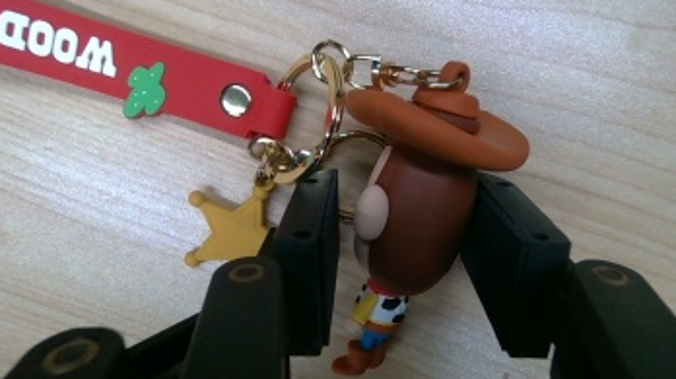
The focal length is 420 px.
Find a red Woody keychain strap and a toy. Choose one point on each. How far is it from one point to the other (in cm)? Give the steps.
Red Woody keychain strap: at (16, 32), depth: about 9.7 cm
Toy: at (451, 140), depth: about 7.2 cm
Gap across the image: about 9.9 cm
Depth gap = 9.7 - 7.2 = 2.5 cm
Straight-line distance = sqrt(gap across the image^2 + depth gap^2) = sqrt(9.9^2 + 2.5^2) = 10.2 cm
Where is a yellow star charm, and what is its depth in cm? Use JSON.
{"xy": [239, 228], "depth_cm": 11.0}
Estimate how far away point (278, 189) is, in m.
0.111
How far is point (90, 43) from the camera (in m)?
0.100
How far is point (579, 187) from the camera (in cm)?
11.3
